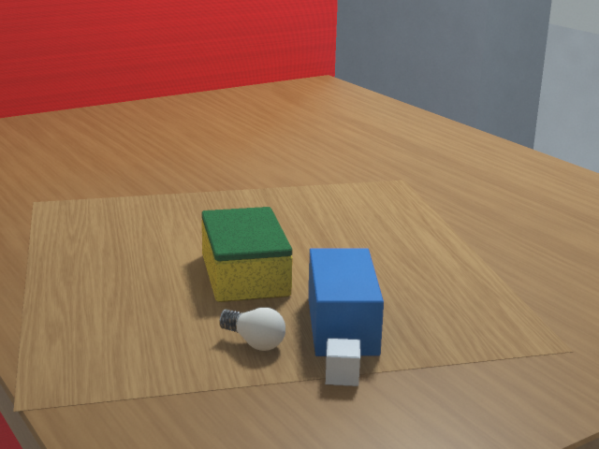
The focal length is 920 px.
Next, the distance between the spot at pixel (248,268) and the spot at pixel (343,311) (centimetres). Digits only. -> 10.2
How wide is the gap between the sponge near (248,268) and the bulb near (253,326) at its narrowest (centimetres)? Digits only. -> 4.5
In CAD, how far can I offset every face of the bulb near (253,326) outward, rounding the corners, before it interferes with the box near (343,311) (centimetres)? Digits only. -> 1.9
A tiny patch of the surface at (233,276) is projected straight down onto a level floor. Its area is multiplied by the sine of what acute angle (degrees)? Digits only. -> 0
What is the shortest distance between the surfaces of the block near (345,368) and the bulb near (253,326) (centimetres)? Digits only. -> 3.3
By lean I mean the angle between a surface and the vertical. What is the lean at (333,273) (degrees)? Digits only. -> 90
